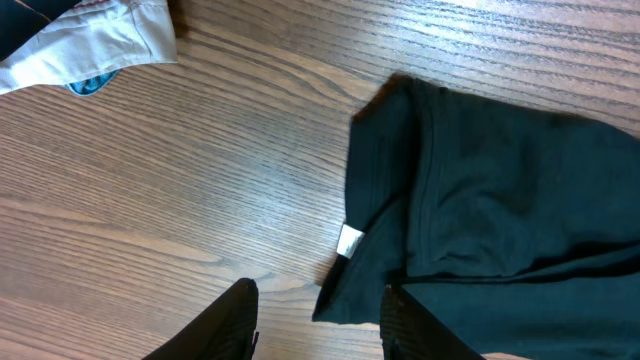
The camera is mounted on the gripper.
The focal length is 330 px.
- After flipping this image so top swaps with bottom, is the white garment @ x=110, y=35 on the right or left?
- left
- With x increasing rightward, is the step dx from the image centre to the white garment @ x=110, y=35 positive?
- no
